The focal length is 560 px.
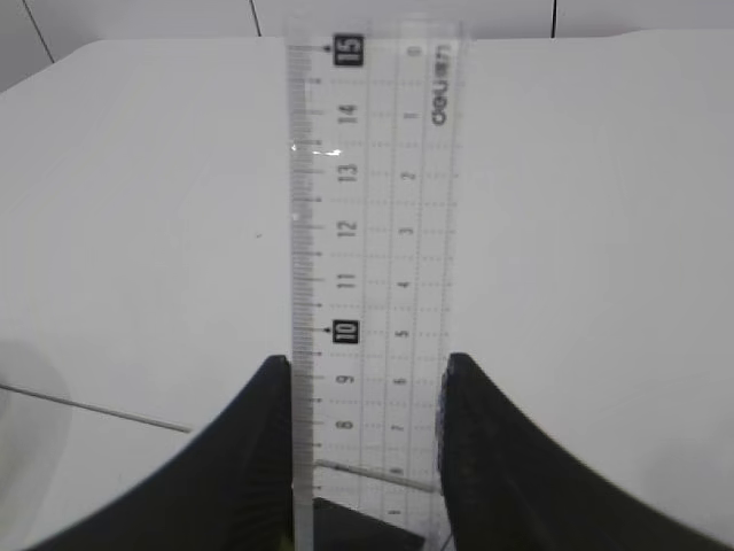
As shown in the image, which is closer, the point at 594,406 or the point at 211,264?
the point at 594,406

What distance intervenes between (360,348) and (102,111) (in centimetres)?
66.7

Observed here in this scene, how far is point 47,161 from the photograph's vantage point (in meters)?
0.588

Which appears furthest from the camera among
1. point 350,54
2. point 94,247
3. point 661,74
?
point 661,74

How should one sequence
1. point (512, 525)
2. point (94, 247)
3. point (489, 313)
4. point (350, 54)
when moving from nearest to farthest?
point (512, 525) < point (350, 54) < point (489, 313) < point (94, 247)

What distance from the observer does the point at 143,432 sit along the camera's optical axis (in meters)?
0.308

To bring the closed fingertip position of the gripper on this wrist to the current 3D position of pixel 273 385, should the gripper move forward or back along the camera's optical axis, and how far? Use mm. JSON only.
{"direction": "back", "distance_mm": 21}

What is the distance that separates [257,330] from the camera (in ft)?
1.168

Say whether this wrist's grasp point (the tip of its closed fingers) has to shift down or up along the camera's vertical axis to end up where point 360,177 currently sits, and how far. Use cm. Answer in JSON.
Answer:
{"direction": "up", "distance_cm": 4.0}

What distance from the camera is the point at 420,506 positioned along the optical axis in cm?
12.9

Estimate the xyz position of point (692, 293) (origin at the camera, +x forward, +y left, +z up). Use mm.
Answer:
(328, -187, -23)

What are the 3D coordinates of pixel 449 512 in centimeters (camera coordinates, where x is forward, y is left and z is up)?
(10.9, -1.5, -5.0)

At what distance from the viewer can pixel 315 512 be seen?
13.1 centimetres

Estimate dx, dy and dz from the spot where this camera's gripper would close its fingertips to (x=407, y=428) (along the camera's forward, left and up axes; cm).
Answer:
(0.1, -1.0, -1.3)

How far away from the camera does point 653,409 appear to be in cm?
27.4

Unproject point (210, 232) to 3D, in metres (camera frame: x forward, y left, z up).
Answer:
(0.447, 0.126, 0.016)

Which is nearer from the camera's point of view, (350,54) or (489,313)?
(350,54)

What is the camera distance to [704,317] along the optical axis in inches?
12.33

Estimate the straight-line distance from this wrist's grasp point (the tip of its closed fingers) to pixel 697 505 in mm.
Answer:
198

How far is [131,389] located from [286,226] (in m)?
0.165

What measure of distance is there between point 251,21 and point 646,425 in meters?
0.735

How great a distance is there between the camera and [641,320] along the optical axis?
31.8 cm

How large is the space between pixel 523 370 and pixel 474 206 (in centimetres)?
15.8

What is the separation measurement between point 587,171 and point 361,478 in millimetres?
376

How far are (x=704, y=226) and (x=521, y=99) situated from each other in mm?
238

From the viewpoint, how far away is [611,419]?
0.273 meters

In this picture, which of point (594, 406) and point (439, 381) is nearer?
point (439, 381)
